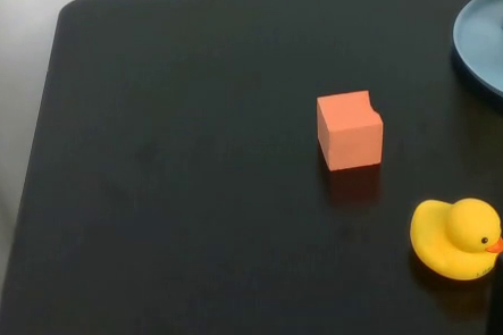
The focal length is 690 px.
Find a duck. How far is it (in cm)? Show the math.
Position in the image: (457, 241)
Opposite edges: (411, 241), (502, 238)
Apparent size = sqrt((502 - 411)**2 + (241 - 238)**2) = 91 px
Actual size ~ 5.1 cm
Distance from the camera = focal length * actual size / apparent size = 690 * 5.1 / 91 = 38.7 cm
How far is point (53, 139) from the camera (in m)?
0.517
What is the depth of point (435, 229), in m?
0.401
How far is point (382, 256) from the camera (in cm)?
41.2
